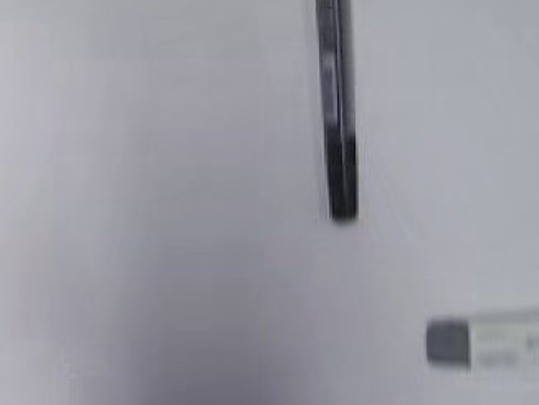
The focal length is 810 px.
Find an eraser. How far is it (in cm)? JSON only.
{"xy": [529, 336], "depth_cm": 25.9}
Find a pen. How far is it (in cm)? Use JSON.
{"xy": [343, 86], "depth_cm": 24.4}
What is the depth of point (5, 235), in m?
0.255
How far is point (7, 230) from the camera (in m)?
0.254
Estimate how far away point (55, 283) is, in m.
0.258
